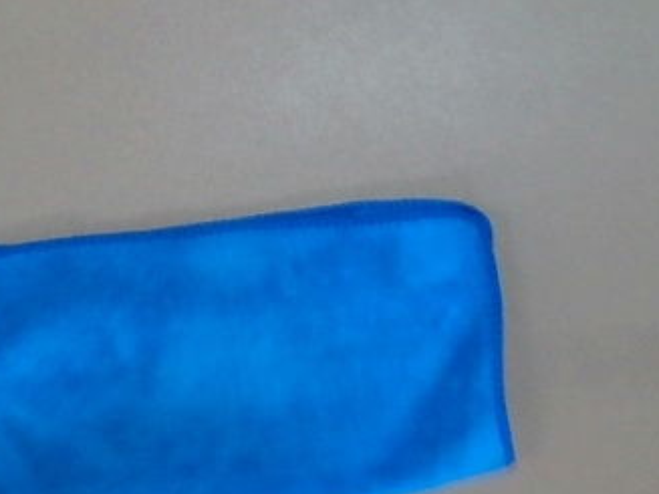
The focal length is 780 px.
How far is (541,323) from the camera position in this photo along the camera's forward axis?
15.39 inches

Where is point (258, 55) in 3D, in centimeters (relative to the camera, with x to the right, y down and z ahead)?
(-3.4, -8.9, 36.9)

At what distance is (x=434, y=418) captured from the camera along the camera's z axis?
0.390m

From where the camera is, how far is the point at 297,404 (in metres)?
0.387

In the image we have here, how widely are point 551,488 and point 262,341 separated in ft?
0.545

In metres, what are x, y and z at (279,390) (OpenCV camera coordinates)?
(-0.025, 0.071, 0.385)

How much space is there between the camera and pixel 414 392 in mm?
389

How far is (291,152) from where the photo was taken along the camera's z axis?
0.377 m

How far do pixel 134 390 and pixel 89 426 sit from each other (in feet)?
0.098

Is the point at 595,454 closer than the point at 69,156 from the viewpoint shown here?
No

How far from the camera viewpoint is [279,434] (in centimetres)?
38.8

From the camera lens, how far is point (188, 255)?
37.5cm

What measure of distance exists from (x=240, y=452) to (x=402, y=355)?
0.095 m

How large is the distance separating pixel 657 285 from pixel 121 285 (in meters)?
0.262

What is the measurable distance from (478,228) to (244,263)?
0.113 metres

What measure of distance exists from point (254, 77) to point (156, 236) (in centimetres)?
8.9

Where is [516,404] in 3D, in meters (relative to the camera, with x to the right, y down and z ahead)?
(0.093, 0.079, 0.395)

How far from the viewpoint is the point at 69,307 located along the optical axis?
0.374m

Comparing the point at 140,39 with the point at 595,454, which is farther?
the point at 595,454

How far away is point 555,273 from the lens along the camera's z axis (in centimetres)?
38.8
